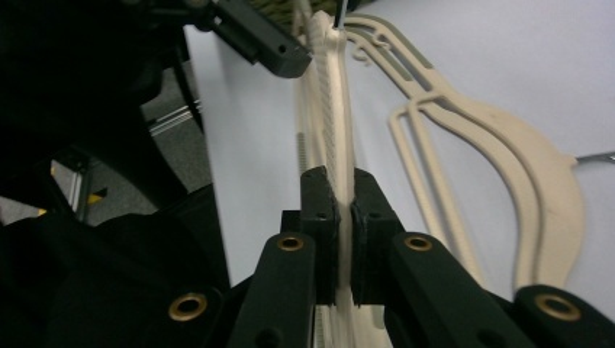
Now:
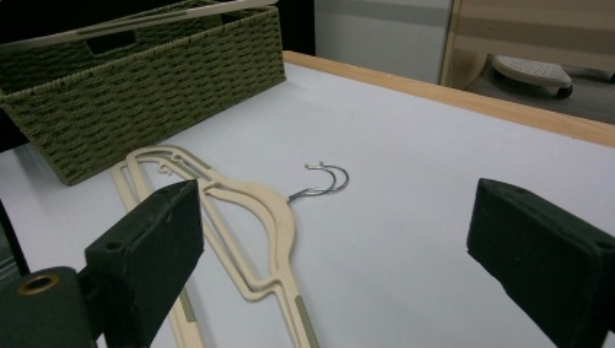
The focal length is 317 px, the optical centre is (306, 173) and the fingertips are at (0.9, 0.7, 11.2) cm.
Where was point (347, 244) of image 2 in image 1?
out of view
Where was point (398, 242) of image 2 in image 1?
out of view
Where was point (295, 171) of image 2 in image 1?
[590, 107]
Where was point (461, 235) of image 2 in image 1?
out of view
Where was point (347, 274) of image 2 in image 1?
out of view
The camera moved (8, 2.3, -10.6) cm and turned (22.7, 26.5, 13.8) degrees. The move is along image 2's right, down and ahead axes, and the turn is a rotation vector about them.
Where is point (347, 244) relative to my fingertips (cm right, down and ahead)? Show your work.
In image 1: out of view, so can't triangulate
Estimated depth ≈ 28.1 cm
Right of the camera = (x - centre x) · depth / focal length = (347 - 306) · 28.1 / 317 = 3.6 cm
Down from the camera = (y - centre y) · depth / focal length = (244 - 173) · 28.1 / 317 = 6.3 cm
From the fingertips = (right, down, depth) - fingertips = (3.6, 6.3, 28.1) - (0.9, 0.7, 11.2) = (2.7, 5.6, 16.9) cm
Between the fingers? no
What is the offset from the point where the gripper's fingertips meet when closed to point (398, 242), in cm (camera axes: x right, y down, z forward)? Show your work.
In image 1: out of view, so can't triangulate
Estimated depth ≈ 27.6 cm
Right of the camera = (x - centre x) · depth / focal length = (398 - 306) · 27.6 / 317 = 8.0 cm
Down from the camera = (y - centre y) · depth / focal length = (242 - 173) · 27.6 / 317 = 6.0 cm
From the fingertips = (right, down, depth) - fingertips = (8.0, 6.0, 27.6) - (0.9, 0.7, 11.2) = (7.1, 5.3, 16.4) cm
Between the fingers? no
